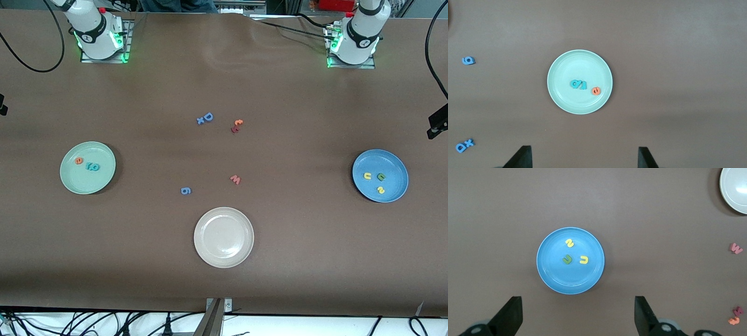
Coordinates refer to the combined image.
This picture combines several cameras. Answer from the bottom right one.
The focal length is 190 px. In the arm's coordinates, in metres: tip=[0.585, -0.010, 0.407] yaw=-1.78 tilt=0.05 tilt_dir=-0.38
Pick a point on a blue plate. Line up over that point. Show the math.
Blue plate: at (555, 275)
Going straight down, the gripper lands at: (586, 243)
Offset right in the image: about -0.096 m
Offset up in the image: about -0.094 m
Image right, in the arm's axes = (cos(yaw), sin(yaw)) = (cos(-1.78), sin(-1.78)) = (-0.208, -0.978)
Image up, in the arm's axes = (-sin(yaw), cos(yaw)) = (0.978, -0.208)
Move = offset right * image right + offset up * image up = -0.096 * (-0.208, -0.978) + (-0.094) * (0.978, -0.208) = (-0.072, 0.113) m
Target = tip + move = (0.585, -0.010) + (-0.072, 0.113) = (0.513, 0.103) m
Length of the move = sqrt((-0.072)^2 + 0.113^2) = 0.134 m
Already lined up (within 0.02 m)? 0.134 >= 0.02, so no
